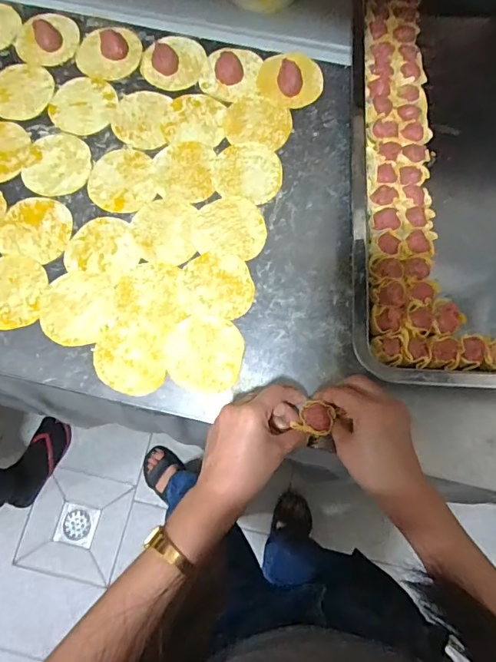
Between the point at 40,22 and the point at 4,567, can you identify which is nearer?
the point at 40,22

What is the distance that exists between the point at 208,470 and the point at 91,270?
26.2cm

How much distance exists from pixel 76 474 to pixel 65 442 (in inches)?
3.50

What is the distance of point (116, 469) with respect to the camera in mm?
1235

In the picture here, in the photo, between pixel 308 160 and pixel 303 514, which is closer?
pixel 308 160

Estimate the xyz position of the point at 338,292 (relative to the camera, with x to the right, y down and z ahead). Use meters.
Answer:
(0.099, -0.043, 0.513)

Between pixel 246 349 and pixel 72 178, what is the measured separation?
0.293 metres

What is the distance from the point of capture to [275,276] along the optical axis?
0.517 metres

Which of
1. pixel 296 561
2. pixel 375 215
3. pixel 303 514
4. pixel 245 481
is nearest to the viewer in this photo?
pixel 245 481

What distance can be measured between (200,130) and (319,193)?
0.166m

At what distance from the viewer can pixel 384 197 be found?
511mm

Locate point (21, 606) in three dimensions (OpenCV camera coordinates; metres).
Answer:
(-0.560, 0.679, 1.147)

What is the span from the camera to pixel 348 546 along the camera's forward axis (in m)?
1.191

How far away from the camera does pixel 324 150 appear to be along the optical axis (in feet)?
1.860

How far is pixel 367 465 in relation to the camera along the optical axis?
1.279ft

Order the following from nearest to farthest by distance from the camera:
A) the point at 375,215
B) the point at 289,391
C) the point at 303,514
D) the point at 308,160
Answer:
1. the point at 289,391
2. the point at 375,215
3. the point at 308,160
4. the point at 303,514

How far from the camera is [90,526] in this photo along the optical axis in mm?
1206

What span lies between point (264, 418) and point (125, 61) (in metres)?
0.490

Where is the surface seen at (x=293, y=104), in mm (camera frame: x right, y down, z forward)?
(57, -283, 582)

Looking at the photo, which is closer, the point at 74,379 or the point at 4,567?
the point at 74,379

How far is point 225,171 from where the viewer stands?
0.554 m

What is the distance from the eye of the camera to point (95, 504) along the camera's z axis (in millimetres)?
1216

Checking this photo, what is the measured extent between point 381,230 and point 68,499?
1081 mm
